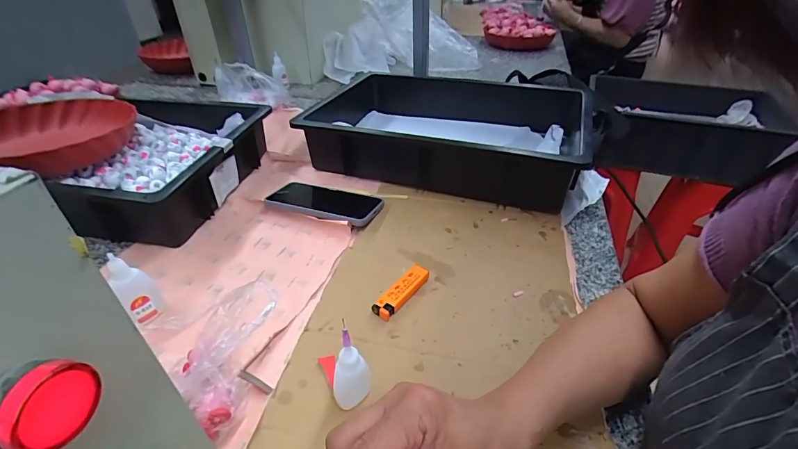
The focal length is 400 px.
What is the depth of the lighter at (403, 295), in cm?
44.4
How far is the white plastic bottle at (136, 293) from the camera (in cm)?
40.5
